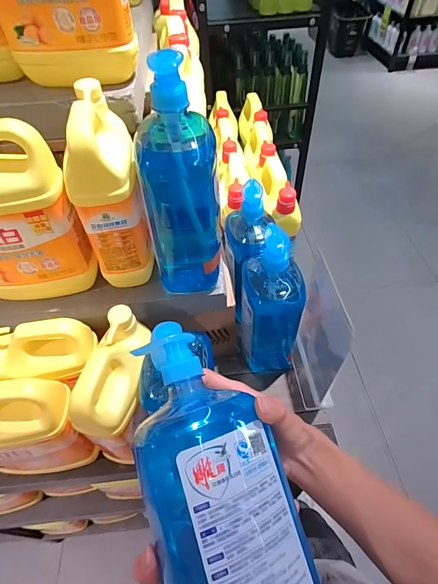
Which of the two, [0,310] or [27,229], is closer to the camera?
[27,229]

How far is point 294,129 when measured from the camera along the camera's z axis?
1.010 m

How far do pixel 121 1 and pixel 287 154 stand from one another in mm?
835

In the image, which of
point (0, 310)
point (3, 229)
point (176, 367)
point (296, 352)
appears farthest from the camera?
point (296, 352)

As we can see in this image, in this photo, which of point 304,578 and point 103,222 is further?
point 103,222

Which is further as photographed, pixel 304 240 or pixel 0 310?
pixel 304 240

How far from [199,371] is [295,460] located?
13.2 cm

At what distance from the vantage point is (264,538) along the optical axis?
0.237 m

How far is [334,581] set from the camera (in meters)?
0.416

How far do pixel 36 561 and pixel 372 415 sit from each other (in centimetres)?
136.0

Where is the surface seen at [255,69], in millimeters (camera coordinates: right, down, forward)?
(95, -585, 897)

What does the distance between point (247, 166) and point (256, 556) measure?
0.669 metres

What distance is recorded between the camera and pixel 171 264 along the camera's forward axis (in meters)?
0.460

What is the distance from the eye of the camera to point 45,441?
0.410 meters

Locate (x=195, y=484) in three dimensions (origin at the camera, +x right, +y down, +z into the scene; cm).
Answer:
(-1.6, 13.2, 23.4)

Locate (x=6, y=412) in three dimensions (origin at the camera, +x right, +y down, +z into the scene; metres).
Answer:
(-0.239, 0.135, 0.382)

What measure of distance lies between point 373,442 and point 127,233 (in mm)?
1421

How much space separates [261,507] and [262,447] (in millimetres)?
39

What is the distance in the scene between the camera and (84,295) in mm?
487

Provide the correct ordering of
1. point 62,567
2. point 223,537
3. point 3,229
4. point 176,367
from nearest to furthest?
point 223,537 → point 176,367 → point 3,229 → point 62,567

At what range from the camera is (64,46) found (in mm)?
391

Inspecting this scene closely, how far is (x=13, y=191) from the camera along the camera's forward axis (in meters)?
0.348

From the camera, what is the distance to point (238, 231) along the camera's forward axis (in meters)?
0.561
